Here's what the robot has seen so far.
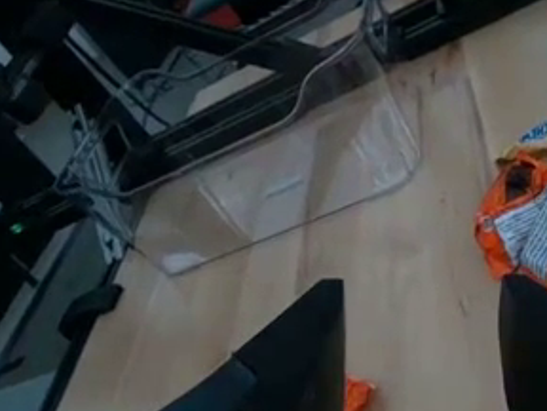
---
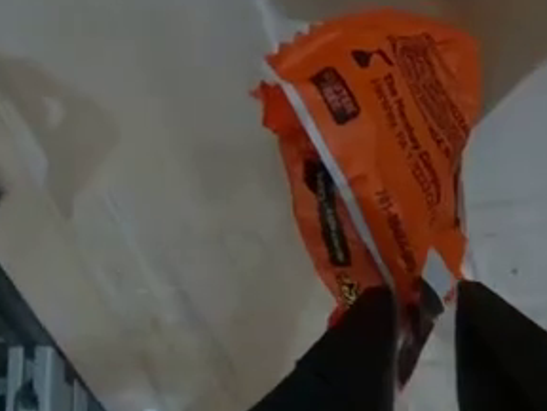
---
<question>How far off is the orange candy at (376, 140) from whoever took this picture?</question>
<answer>Estimated at 0.09m.</answer>
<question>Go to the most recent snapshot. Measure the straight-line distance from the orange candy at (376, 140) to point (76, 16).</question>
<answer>0.09m or so.</answer>
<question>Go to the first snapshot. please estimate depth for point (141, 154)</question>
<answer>Point (141, 154) sits about 0.59m away.</answer>
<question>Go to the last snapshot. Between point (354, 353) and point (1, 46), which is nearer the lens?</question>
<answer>Point (354, 353) is nearer the lens.</answer>
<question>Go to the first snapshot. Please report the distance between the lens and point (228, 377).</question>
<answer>That's 0.07m.</answer>
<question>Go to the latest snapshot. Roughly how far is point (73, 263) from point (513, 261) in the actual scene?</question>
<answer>Straight line: 0.13m.</answer>
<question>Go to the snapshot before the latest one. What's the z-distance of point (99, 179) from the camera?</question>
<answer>Somewhere near 0.58m.</answer>
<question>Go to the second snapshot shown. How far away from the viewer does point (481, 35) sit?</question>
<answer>It's about 0.12m away.</answer>
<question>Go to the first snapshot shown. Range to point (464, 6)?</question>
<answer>Roughly 0.50m from the viewpoint.</answer>
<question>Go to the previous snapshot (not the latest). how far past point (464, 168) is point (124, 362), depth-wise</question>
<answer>About 0.07m further away.</answer>
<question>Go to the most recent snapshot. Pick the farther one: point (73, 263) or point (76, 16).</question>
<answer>Point (73, 263) is the more distant one.</answer>
